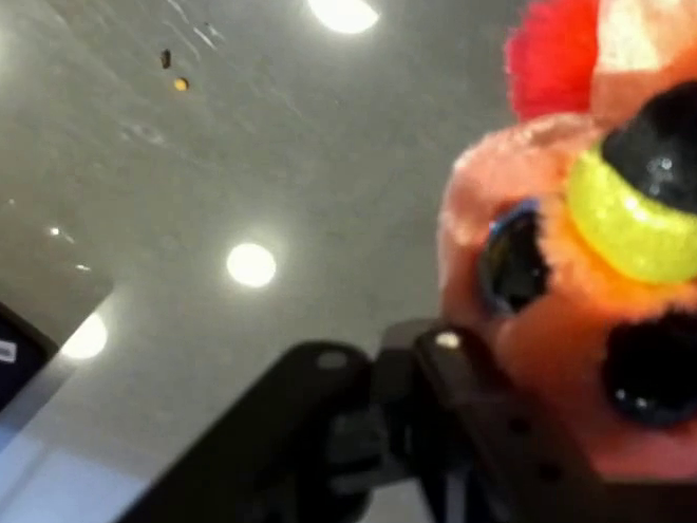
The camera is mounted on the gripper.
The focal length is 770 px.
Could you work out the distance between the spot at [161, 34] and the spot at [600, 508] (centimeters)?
Estimated: 32.1 centimeters.
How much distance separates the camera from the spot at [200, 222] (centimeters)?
Approximately 39.6 centimeters.
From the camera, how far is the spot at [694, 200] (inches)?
The depth is 4.3 inches.
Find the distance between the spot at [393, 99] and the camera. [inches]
About 13.5 inches.
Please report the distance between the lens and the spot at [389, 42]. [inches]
Maybe 13.0 inches.
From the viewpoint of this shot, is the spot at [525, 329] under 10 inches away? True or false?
True.
